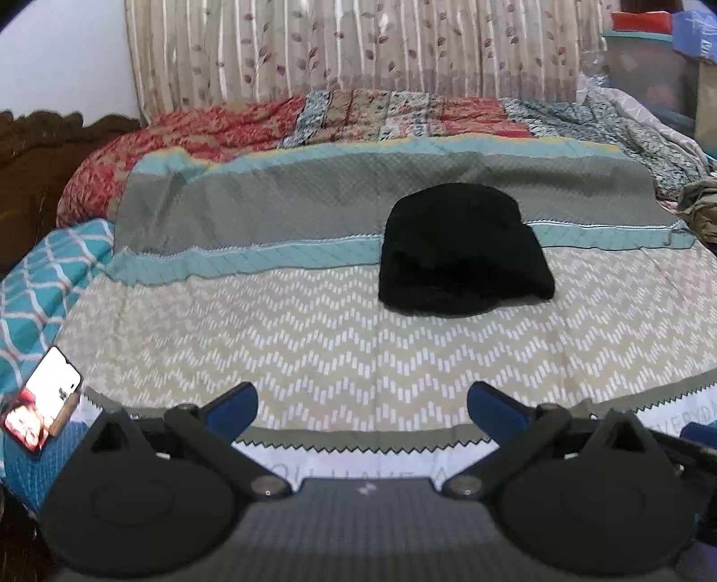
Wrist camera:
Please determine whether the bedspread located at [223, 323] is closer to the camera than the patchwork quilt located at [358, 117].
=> yes
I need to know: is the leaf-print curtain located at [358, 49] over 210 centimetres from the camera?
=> no
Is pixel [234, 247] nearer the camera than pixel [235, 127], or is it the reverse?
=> pixel [234, 247]
